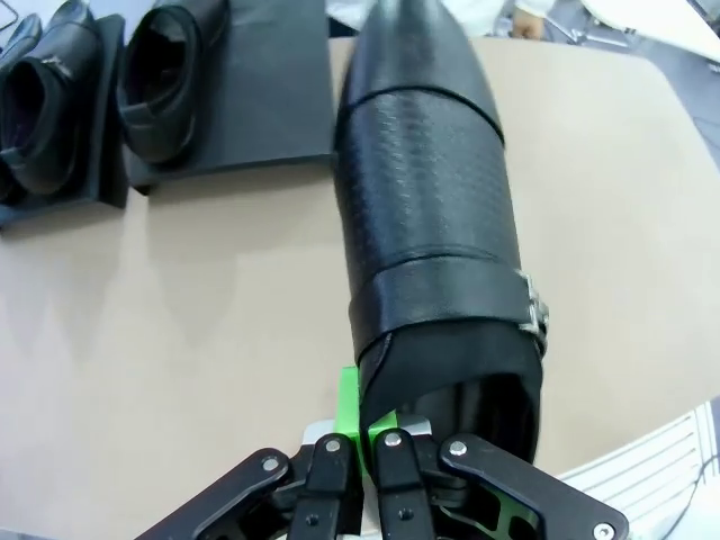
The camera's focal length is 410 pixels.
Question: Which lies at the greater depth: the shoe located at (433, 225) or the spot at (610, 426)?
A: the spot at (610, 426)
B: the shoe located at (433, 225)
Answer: A

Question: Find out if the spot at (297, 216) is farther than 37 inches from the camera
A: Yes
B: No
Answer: B

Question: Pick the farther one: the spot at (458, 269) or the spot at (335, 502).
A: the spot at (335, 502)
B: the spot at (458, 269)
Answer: B

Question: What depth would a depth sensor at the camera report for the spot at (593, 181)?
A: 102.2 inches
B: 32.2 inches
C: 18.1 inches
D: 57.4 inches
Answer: C

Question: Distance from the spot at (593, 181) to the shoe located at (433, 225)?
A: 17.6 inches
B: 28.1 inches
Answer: A

